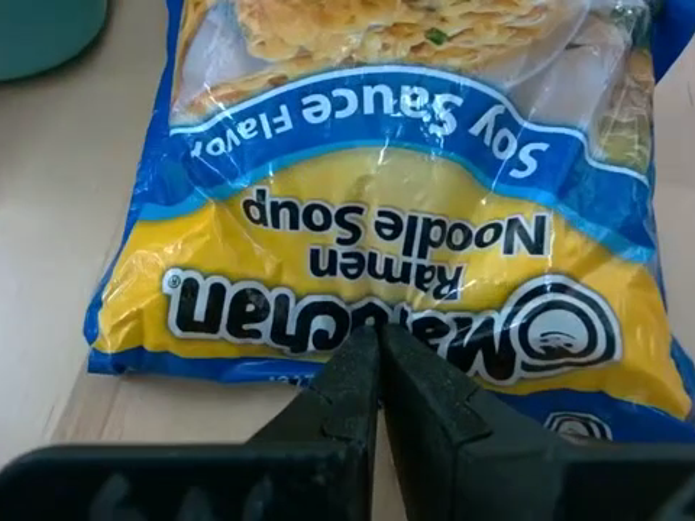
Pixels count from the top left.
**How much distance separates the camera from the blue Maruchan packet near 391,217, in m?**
0.094 m

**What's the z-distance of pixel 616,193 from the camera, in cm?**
9.5 cm

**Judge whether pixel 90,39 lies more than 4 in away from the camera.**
Yes

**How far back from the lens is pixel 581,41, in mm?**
100 mm

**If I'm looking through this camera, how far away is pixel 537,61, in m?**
0.098 m

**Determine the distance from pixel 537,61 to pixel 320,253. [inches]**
2.4 in

